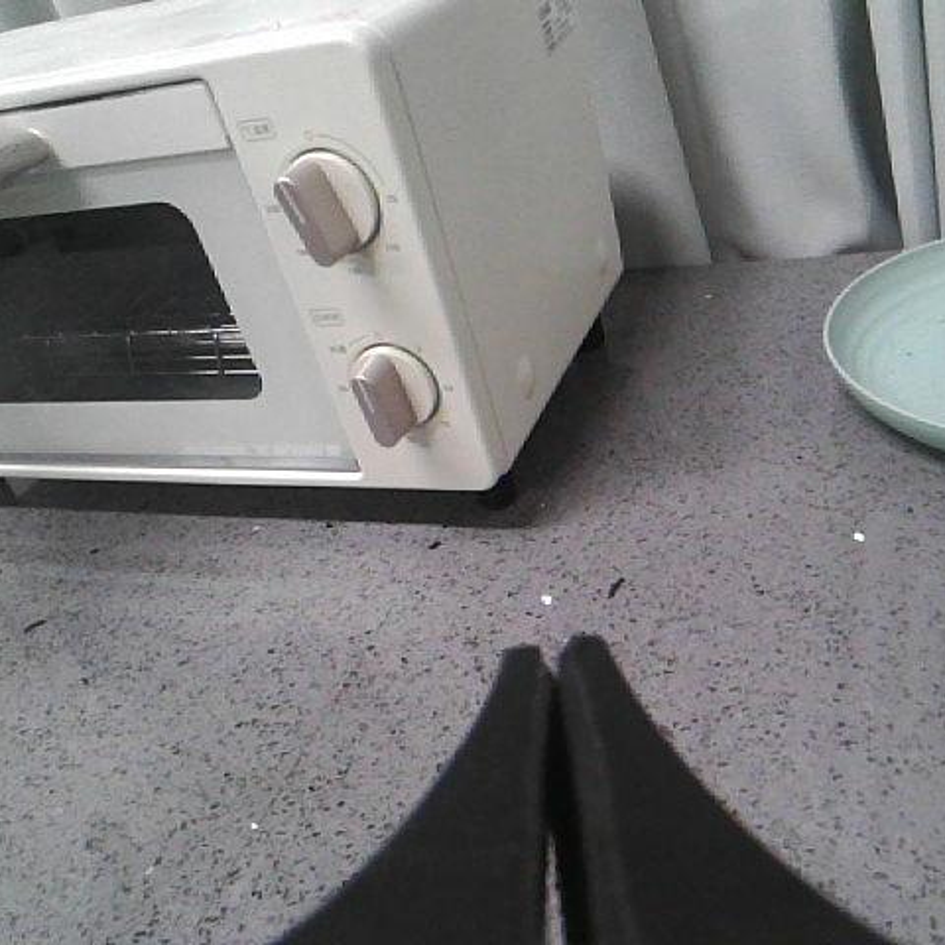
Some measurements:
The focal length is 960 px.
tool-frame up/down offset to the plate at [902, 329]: down by 1.6 inches
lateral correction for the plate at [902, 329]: right
